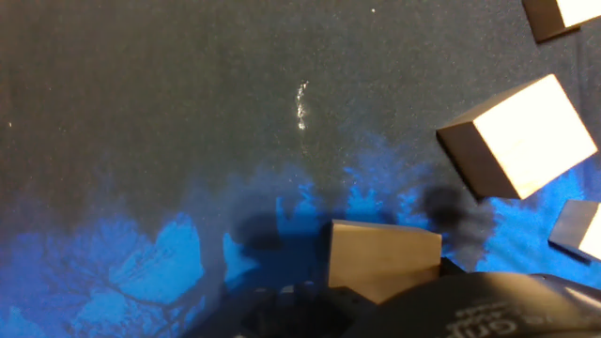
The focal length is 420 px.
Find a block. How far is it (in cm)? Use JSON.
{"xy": [518, 140], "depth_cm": 21.5}
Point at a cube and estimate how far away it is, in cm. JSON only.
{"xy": [577, 230], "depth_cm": 24.7}
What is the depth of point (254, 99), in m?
0.26
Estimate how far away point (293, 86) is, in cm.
25.9
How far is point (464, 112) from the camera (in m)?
0.26
